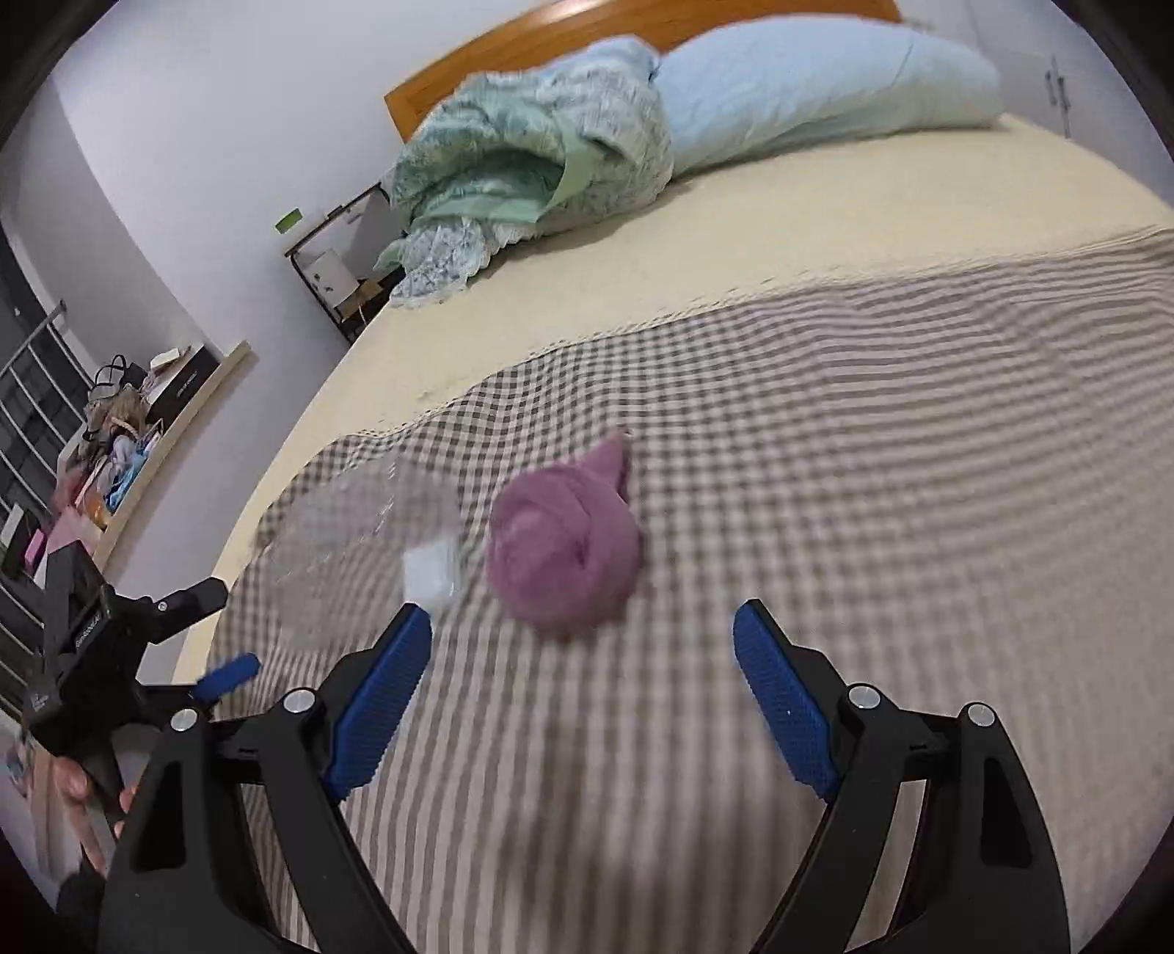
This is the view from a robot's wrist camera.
How far off is the pink wad at (562, 558) from the checked blanket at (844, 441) (cm)? Return JSON. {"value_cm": 15.0}
In this image, is the pink wad narrower than 16 cm? Return JSON. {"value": true}
